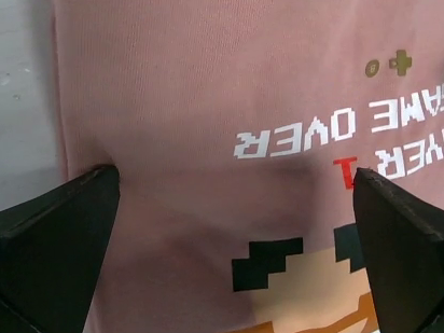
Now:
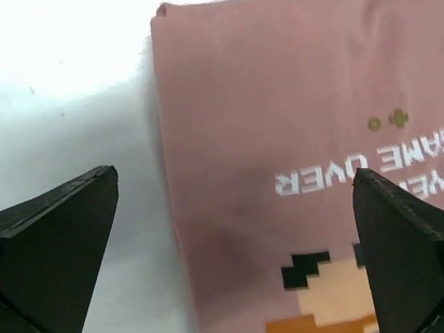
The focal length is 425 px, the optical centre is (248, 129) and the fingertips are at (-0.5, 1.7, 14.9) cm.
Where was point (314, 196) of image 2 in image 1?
[285, 162]
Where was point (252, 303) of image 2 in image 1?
[190, 311]
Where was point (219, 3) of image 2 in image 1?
out of view
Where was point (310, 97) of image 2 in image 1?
[304, 18]
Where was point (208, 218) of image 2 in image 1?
[133, 189]
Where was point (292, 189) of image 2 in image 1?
[257, 151]
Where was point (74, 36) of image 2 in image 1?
out of view
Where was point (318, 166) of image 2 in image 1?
[298, 121]
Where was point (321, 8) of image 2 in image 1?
out of view
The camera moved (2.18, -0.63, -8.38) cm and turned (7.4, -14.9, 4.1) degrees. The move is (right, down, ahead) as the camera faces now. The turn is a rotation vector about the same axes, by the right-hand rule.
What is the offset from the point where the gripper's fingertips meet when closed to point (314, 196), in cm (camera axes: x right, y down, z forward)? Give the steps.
Match in image 1: (285, 162)
Lens distortion: small
With the camera's turn undone = (285, 162) rotated by (-7.4, 14.9, -4.1) degrees = (408, 215)
Shift in x = 408 - 314 = 94 px
Pixels from centre = 408 - 248 = 160 px
Depth = (focal length × move right - pixels from centre × move ahead) / shift = (425 × 2.18 - 160 × (-8.38)) / 94 = (926.5 - (-1340.8)) / 94 = 2267.3 / 94 = 24.1 cm
Right of the camera = (x - centre x) × depth / focal length = (314 - 248) × 24.1 / 425 = 3.7 cm
Down from the camera = (y - centre y) × depth / focal length = (196 - 129) × 24.1 / 425 = 3.8 cm
From the fingertips = (right, down, depth) - fingertips = (3.7, 3.8, 24.1) - (-0.5, 1.7, 14.9) = (4.2, 2.1, 9.2) cm
Is that point where the fingertips would close? no
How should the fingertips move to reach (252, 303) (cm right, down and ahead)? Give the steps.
Match in image 1: (190, 311)
Lens distortion: small
With the camera's turn undone = (190, 311) rotated by (-7.4, 14.9, -4.1) degrees = (317, 381)
Shift in y = 381 - 303 = 78 px
Pixels from centre = 381 - 129 = 252 px
Depth = (focal length × move down - pixels from centre × move ahead) / shift = (425 × (-0.63) - 252 × (-8.38)) / 78 = (-267.75 - (-2111.76)) / 78 = 1844.01 / 78 = 23.6 cm
Right of the camera = (x - centre x) × depth / focal length = (252 - 248) × 23.6 / 425 = 0.2 cm
Down from the camera = (y - centre y) × depth / focal length = (303 - 129) × 23.6 / 425 = 9.7 cm
From the fingertips = (right, down, depth) - fingertips = (0.2, 9.7, 23.6) - (-0.5, 1.7, 14.9) = (0.7, 8.0, 8.7) cm
Is that point where the fingertips would close? no
